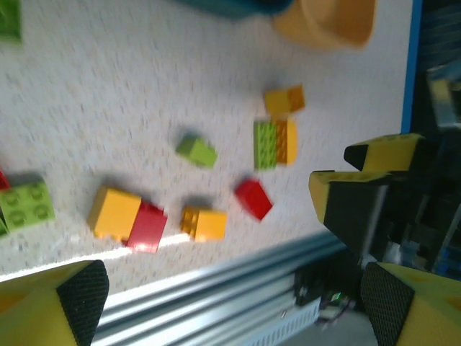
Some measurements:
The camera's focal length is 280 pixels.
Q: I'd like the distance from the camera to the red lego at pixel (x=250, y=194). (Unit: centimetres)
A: 35.1 centimetres
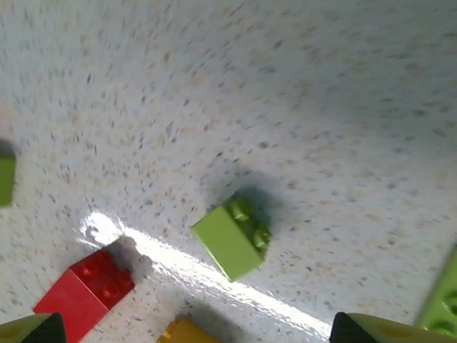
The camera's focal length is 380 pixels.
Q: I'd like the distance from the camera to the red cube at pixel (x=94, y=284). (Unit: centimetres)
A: 20.0 centimetres
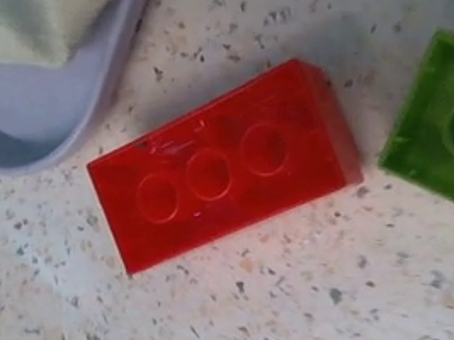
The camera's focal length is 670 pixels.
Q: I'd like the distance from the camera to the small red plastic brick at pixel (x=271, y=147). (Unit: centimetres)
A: 15.7 centimetres
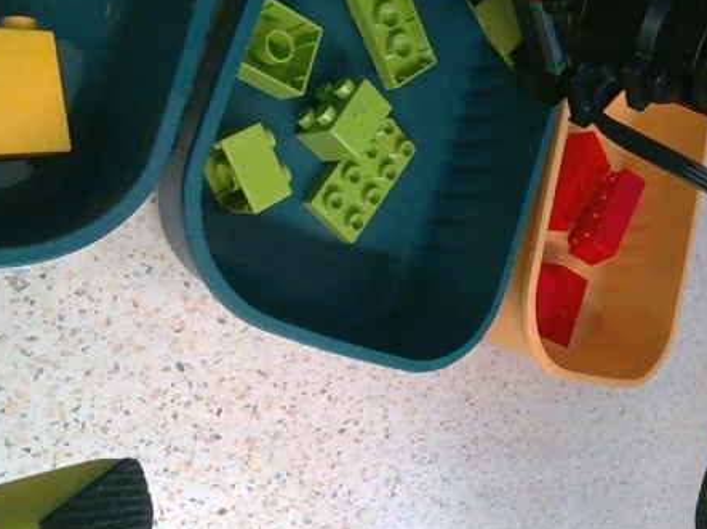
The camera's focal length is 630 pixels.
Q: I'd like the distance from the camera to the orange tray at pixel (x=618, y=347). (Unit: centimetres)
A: 43.1 centimetres
